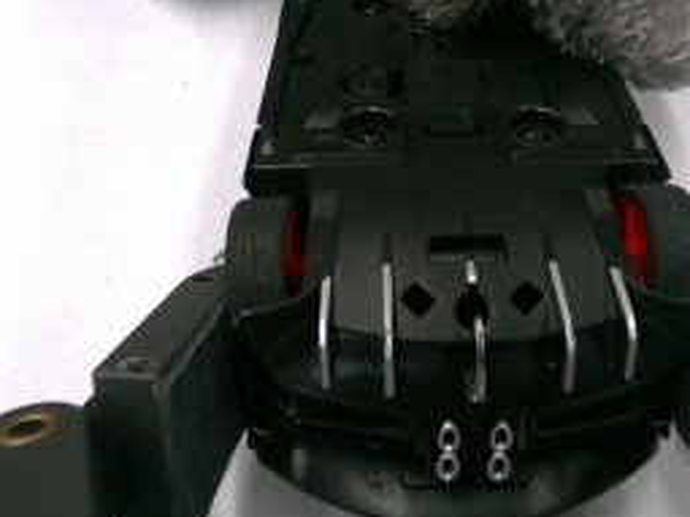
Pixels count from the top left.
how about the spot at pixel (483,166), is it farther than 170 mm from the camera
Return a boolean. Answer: false
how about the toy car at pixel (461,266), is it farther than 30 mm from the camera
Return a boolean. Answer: true
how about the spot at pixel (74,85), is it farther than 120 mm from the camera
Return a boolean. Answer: true
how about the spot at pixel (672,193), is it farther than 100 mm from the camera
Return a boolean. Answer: false
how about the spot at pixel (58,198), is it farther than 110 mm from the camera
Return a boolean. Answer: true
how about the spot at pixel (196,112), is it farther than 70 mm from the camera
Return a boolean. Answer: true
